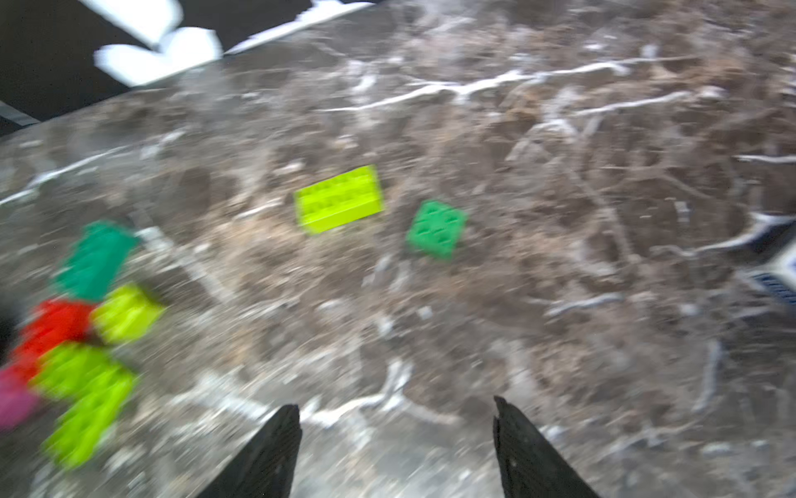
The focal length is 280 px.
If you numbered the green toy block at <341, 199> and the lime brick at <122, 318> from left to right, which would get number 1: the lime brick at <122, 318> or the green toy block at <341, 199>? the lime brick
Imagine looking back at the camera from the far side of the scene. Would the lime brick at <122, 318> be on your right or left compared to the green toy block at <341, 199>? right
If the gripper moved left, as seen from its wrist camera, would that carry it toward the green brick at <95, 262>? yes
